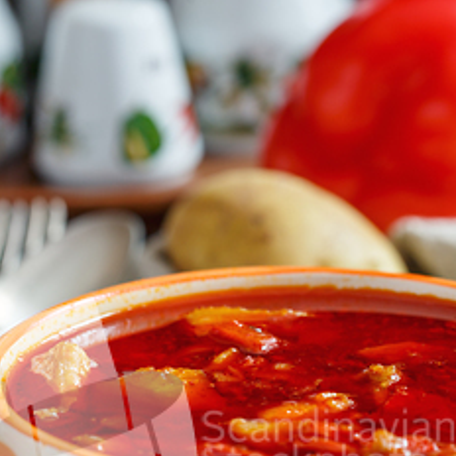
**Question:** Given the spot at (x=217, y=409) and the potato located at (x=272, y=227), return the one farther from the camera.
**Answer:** The potato located at (x=272, y=227).

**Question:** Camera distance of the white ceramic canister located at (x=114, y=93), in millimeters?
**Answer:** 632 millimeters.

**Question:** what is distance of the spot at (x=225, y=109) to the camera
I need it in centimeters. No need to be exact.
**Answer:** 69 centimeters.

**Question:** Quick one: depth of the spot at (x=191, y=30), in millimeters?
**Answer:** 679 millimeters.

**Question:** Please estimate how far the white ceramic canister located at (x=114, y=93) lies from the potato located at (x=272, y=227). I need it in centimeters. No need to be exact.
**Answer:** 14 centimeters.

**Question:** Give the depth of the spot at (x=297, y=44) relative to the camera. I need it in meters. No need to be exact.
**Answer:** 0.68 meters.

